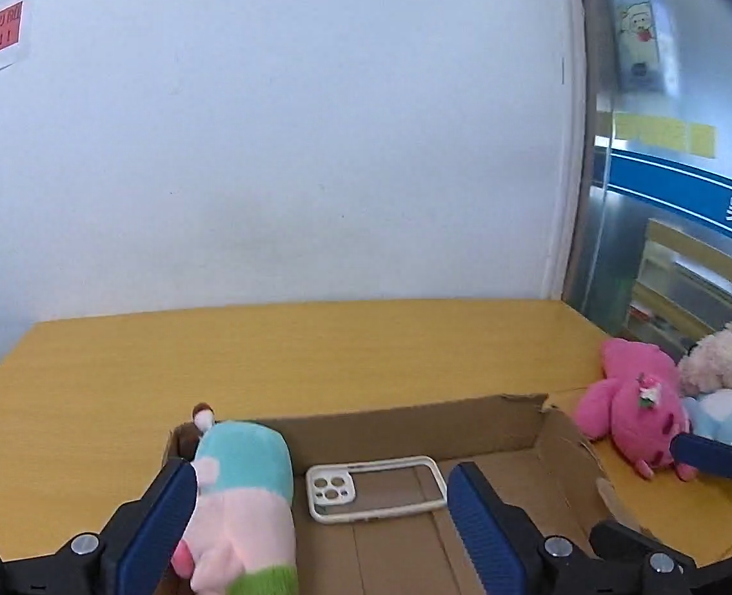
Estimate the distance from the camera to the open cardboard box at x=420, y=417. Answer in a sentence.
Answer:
From the viewpoint of this photo, the open cardboard box at x=420, y=417 is 0.423 meters away.
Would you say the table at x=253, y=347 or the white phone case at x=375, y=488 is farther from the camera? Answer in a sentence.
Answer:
As for the table at x=253, y=347 and the white phone case at x=375, y=488, the farther away is the table.
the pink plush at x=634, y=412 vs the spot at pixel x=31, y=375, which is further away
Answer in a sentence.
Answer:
Of the pink plush at x=634, y=412 and the spot at pixel x=31, y=375, the camera is farther from the spot at pixel x=31, y=375.
